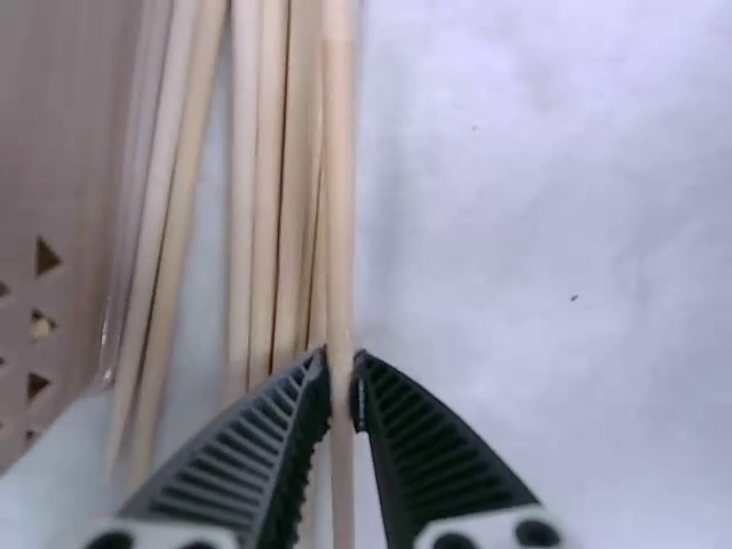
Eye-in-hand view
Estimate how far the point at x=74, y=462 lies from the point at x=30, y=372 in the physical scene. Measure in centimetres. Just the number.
8.2
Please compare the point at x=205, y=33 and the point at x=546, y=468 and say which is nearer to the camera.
point at x=205, y=33
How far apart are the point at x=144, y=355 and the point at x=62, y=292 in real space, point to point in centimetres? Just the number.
4.4
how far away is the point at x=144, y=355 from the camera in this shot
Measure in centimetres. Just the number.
15.4
